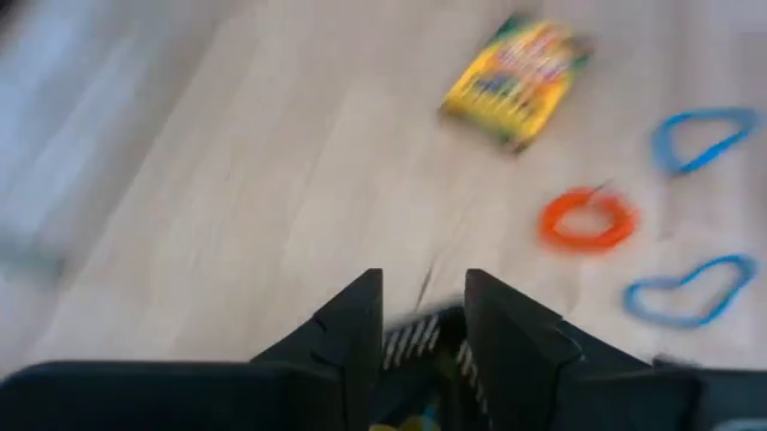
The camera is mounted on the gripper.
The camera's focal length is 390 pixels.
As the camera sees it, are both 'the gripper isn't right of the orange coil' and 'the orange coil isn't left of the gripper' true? Yes
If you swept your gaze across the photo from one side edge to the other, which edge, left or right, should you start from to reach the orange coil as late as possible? Left
